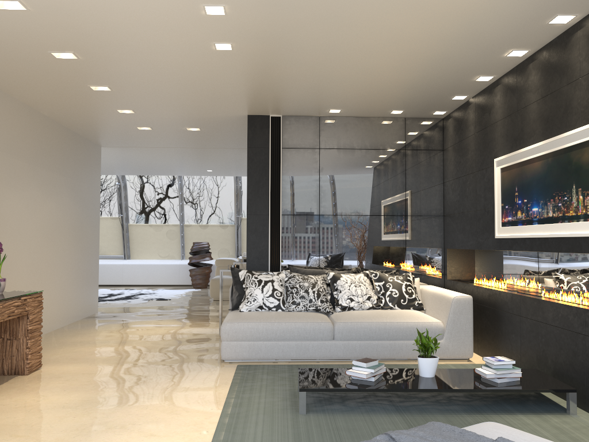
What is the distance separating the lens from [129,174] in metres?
12.6

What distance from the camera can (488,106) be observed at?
17.7ft

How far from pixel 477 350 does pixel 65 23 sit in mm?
5102

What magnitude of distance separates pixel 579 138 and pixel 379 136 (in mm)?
3184

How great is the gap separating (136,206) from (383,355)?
10.6 m

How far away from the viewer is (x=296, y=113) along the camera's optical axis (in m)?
6.62

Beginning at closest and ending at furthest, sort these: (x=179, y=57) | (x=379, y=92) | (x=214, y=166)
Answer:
1. (x=179, y=57)
2. (x=379, y=92)
3. (x=214, y=166)

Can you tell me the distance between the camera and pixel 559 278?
4.72 metres

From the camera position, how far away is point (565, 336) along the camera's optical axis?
13.0ft

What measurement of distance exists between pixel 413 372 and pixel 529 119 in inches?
96.2

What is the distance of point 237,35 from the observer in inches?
163

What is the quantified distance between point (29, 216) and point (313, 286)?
3634mm

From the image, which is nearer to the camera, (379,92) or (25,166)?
(379,92)

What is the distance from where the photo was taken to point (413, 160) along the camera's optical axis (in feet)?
22.2

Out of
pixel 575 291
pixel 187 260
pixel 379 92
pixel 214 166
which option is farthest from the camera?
pixel 187 260

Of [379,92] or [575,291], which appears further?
[379,92]

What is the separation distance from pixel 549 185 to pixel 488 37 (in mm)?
1310

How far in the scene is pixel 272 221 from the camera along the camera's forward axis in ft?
21.8

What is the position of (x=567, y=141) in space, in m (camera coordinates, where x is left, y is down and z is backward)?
(-2.11, -0.61, -3.93)

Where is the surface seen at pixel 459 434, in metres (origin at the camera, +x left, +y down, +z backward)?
(-0.67, 0.86, -2.05)

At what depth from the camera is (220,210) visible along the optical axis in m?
14.3

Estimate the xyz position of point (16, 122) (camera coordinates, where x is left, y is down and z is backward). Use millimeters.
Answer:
(3263, -1151, -5986)

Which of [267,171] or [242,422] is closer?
[242,422]
